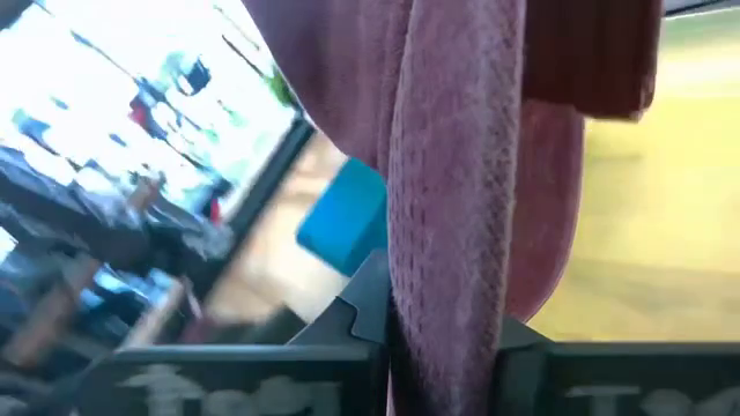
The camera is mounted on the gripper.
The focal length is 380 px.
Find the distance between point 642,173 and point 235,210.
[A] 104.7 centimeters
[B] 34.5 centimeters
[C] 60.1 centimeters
C
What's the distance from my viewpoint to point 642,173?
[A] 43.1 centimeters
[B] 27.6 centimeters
B
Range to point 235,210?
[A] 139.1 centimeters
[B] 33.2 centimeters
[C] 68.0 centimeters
C
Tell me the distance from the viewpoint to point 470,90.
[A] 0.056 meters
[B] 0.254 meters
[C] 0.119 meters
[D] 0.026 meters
A
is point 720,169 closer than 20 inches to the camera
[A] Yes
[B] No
A
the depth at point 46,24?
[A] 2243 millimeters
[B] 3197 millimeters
A
